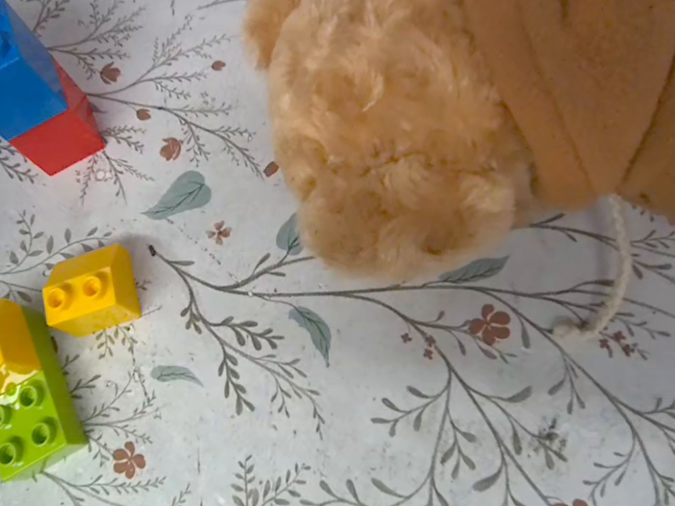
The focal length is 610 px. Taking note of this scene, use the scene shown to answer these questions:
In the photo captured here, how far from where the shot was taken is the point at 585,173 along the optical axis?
0.635ft

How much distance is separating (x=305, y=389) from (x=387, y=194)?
105mm

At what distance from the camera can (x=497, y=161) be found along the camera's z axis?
0.193 metres

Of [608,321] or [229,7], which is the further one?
[229,7]

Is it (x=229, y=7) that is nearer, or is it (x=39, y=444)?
(x=39, y=444)

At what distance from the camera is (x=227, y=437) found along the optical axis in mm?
258

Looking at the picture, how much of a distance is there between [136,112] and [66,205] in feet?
0.184

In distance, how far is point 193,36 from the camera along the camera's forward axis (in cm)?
31.3

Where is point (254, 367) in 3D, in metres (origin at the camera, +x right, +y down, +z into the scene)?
(-0.038, 0.047, 0.265)

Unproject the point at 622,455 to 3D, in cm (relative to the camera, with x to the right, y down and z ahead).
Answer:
(10.7, 7.2, 24.8)

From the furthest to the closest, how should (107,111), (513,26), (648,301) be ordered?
(107,111) > (648,301) > (513,26)

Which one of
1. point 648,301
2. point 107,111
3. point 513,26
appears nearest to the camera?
point 513,26

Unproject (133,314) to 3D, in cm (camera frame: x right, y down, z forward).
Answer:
(-9.3, 2.6, 26.8)

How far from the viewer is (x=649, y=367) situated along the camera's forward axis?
0.256 m

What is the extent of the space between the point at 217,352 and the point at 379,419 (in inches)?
2.94

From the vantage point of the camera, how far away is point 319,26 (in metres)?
0.208

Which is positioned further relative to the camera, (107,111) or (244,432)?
(107,111)

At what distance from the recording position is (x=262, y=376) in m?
0.264

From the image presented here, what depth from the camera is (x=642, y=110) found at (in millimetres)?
181

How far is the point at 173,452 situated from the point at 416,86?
172 mm

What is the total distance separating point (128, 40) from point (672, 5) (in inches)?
9.77

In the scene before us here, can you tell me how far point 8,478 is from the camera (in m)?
0.244

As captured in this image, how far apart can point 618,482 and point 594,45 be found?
0.505 feet
